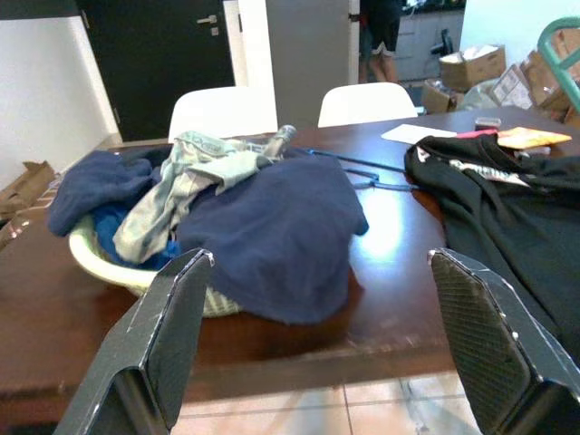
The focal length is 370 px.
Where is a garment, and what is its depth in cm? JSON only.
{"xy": [276, 231], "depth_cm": 31.1}
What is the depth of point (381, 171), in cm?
65.5
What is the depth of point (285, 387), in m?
0.32
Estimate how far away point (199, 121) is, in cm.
101.9
